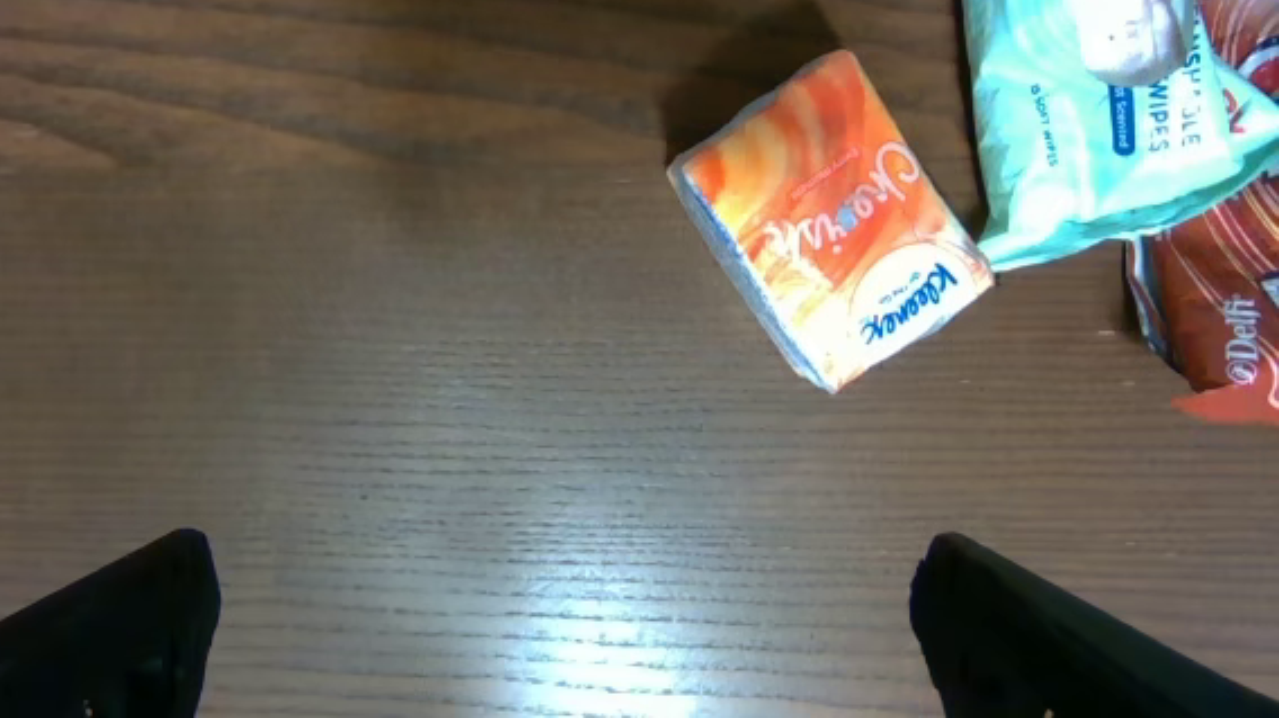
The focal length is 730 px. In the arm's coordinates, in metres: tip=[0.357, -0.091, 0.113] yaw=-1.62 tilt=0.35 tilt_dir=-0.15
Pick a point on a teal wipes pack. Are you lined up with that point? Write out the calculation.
Teal wipes pack: pixel (1111, 158)
Spot straight below the gripper: (545, 385)
Offset right in the image ≈ 0.139 m
Offset up in the image ≈ 0.066 m
Image right, in the arm's axes = (cos(yaw), sin(yaw)) = (cos(-1.62), sin(-1.62)) = (-0.049, -0.999)
Image up, in the arm's axes = (-sin(yaw), cos(yaw)) = (0.999, -0.049)
Move = offset right · image right + offset up · image up = 0.139 · (-0.049, -0.999) + 0.066 · (0.999, -0.049) = (0.059, -0.142) m
Target = tip + move = (0.357, -0.091) + (0.059, -0.142) = (0.416, -0.233) m
Length of the move = √(0.059² + (-0.142)²) = 0.154 m
Lined up (within 0.02 m)? 0.154 ≥ 0.02, so no
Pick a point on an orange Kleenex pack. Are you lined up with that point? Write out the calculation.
Orange Kleenex pack: pixel (856, 266)
Spot straight below the gripper: (545, 385)
Offset right in the image ≈ 0.076 m
Offset up in the image ≈ 0.038 m
Image right, in the arm's axes = (cos(yaw), sin(yaw)) = (cos(-1.62), sin(-1.62)) = (-0.049, -0.999)
Image up, in the arm's axes = (-sin(yaw), cos(yaw)) = (0.999, -0.049)
Move = offset right · image right + offset up · image up = 0.076 · (-0.049, -0.999) + 0.038 · (0.999, -0.049) = (0.034, -0.078) m
Target = tip + move = (0.357, -0.091) + (0.034, -0.078) = (0.391, -0.169) m
Length of the move = √(0.034² + (-0.078)²) = 0.085 m
Lined up (within 0.02 m)? 0.085 ≥ 0.02, so no
